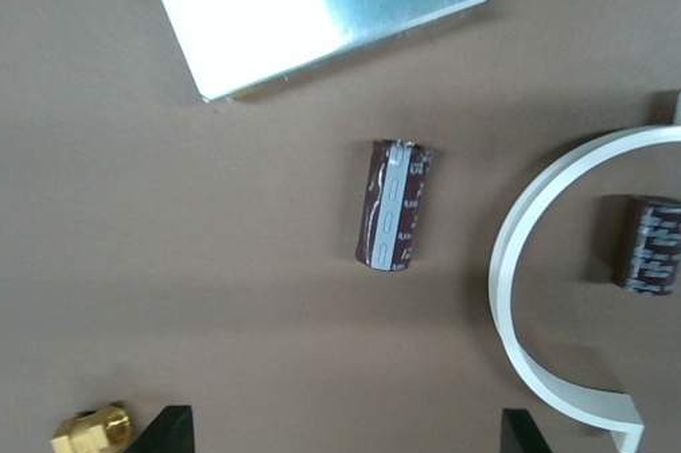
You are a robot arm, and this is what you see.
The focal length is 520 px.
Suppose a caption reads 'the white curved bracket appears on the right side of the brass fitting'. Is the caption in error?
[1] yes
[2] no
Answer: 2
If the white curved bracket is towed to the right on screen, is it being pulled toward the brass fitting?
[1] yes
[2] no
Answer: 2
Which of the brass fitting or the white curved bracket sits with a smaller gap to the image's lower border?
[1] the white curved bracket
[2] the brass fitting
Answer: 2
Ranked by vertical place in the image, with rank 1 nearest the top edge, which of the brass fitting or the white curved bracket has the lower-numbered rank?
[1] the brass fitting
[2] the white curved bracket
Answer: 2
